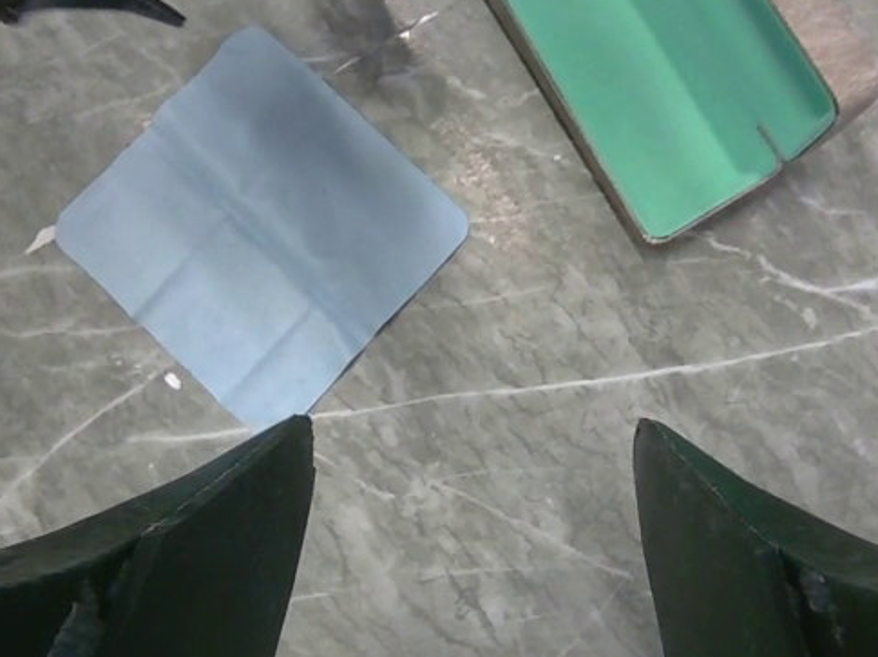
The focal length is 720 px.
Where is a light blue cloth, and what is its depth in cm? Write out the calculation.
Location: (261, 228)
Edges: (150, 128), (371, 333)
Size in pixels = √((371 − 150)² + (333 − 128)²) = 301 px
Physical size ≈ 13.7 cm
Depth = focal length × physical size ÷ size in pixels = 720 × 13.7 ÷ 301 = 32.8 cm
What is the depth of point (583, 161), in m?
0.310
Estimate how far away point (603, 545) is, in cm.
30.2
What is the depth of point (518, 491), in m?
0.304
